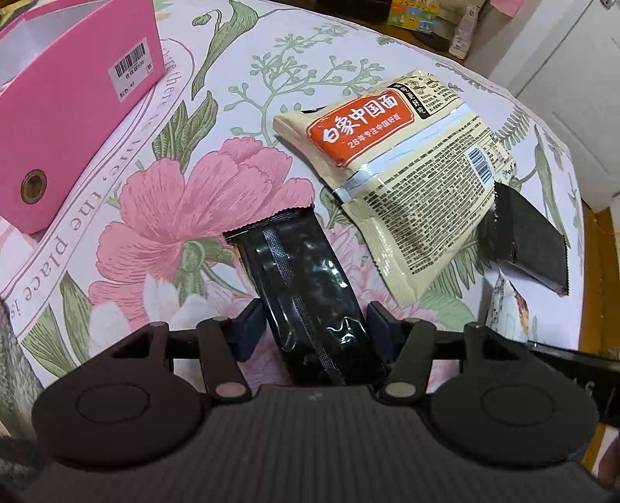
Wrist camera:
distance camera to pixel (542,128):
31.6 centimeters
pixel (171,316) depth value:
15.0 centimeters
measured distance pixel (171,316) to pixel (238,293):
4.3 centimeters
pixel (90,292) depth:
14.3 centimeters
pixel (236,279) depth (from camera):
16.6 centimeters
depth of pixel (475,461):
3.5 centimeters
